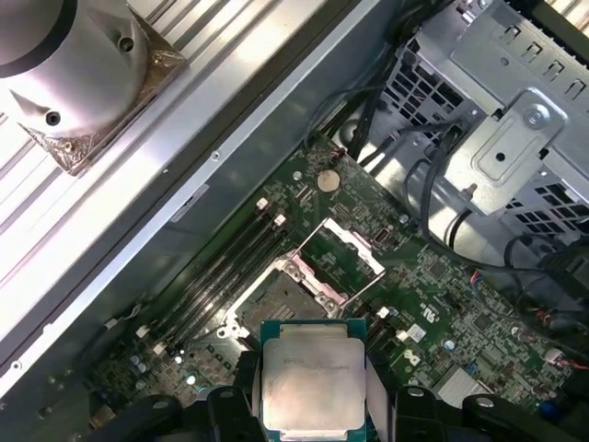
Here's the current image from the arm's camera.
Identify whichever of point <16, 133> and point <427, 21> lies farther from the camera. Point <16, 133>
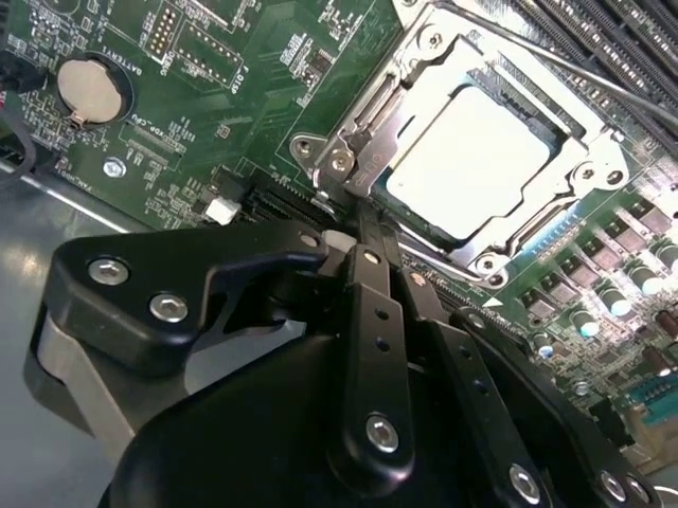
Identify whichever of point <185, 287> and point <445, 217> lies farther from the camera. Point <445, 217>
